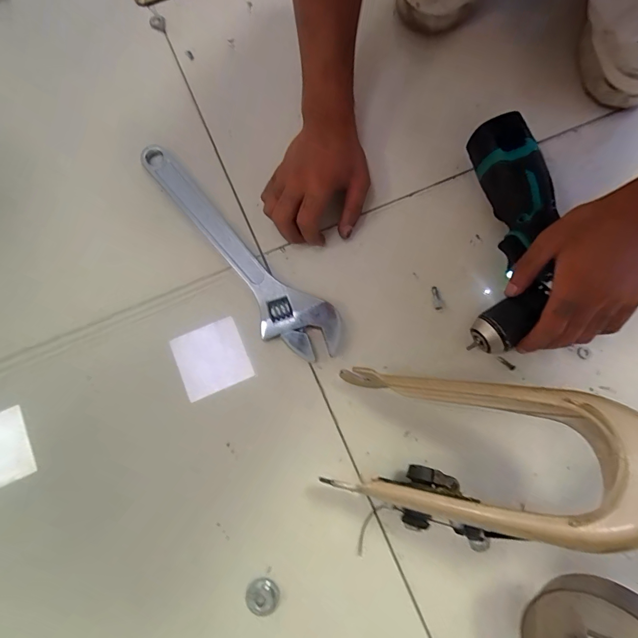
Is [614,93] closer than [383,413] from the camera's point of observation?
No

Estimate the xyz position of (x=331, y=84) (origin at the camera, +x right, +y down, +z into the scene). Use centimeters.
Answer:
(1.3, -22.7, 36.8)

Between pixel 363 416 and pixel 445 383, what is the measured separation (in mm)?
95

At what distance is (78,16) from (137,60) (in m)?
0.084

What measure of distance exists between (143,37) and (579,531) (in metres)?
0.680

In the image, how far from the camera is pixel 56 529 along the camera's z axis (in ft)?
1.110

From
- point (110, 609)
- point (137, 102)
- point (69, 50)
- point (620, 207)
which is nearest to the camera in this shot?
point (620, 207)

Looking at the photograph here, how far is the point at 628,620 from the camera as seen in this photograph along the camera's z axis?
243 millimetres

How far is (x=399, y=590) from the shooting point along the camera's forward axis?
0.332 meters

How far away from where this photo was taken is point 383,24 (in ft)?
1.570

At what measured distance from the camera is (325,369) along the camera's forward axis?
0.370m

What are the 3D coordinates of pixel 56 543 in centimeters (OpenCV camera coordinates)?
(-23.3, 20.0, 33.7)

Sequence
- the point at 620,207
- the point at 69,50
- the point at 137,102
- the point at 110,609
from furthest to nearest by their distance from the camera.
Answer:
the point at 137,102 → the point at 69,50 → the point at 110,609 → the point at 620,207

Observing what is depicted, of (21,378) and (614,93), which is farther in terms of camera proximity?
(614,93)

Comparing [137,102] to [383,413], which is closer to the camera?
[383,413]

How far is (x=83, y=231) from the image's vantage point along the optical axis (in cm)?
40.6

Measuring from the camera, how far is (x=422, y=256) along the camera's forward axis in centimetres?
40.3

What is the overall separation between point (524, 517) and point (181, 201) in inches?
15.96

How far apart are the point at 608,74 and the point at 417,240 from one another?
0.280 m

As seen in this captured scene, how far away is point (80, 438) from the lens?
36.1cm

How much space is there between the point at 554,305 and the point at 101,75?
532mm

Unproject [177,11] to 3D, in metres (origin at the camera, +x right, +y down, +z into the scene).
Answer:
(-0.171, -0.372, 0.460)

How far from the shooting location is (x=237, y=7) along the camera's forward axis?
466 mm
